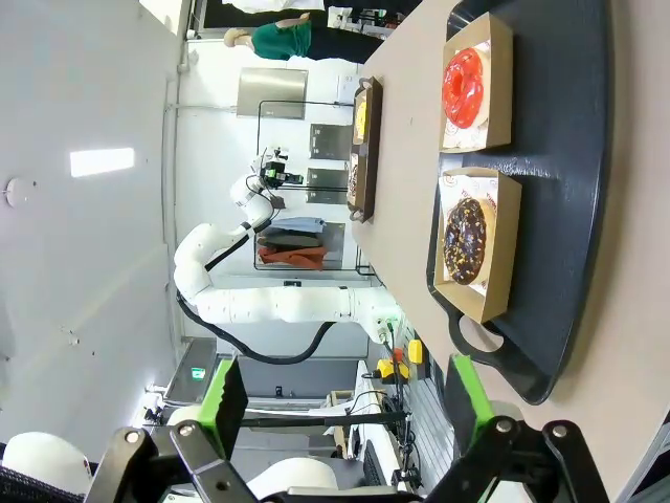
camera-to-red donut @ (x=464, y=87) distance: 365mm
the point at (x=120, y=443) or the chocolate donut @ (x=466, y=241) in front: the point at (x=120, y=443)
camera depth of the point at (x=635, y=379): 187mm
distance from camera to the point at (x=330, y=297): 1155mm
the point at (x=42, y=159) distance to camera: 1711mm
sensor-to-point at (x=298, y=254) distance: 4454mm
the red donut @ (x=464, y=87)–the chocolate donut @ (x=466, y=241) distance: 167mm
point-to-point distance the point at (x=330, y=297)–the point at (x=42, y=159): 1961mm
